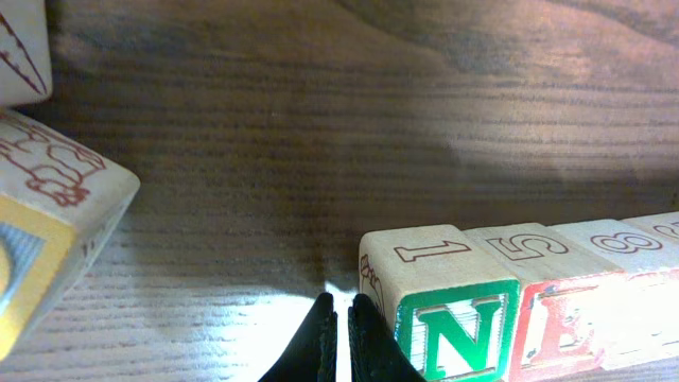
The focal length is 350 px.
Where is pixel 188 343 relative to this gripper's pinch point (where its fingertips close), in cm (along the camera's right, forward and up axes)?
(-4.3, 0.2, -1.0)

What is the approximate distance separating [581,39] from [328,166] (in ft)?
0.259

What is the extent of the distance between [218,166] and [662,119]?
136 mm

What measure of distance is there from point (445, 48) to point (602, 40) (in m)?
0.048

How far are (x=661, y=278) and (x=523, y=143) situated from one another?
2.01 inches

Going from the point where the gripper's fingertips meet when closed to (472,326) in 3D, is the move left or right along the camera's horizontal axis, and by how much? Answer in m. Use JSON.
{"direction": "right", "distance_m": 0.032}

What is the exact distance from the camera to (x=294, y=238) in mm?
95

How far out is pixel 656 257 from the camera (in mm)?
96

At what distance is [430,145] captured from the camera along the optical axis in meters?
0.095

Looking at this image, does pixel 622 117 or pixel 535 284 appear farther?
pixel 622 117

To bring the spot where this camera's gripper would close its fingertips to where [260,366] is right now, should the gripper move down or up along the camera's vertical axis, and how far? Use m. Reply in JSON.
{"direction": "down", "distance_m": 0.020}

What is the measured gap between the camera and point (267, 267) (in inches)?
3.76

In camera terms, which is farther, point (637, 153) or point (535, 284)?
point (637, 153)

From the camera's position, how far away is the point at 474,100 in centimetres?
9.4

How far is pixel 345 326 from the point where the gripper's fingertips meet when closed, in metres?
0.014

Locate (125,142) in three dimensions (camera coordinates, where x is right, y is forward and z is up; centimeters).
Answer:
(-5.0, 7.8, 1.1)

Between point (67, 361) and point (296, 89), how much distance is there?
0.094m

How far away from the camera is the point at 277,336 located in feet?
0.339

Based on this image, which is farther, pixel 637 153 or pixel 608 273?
pixel 637 153

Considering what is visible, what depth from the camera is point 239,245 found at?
3.62 inches

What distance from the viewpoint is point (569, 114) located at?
101 millimetres

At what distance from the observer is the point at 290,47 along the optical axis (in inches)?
3.14

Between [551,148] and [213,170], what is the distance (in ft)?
0.318

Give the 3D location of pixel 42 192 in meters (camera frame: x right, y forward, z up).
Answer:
(-0.049, 0.055, 0.000)

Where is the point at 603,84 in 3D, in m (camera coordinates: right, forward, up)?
(0.077, 0.101, 0.032)
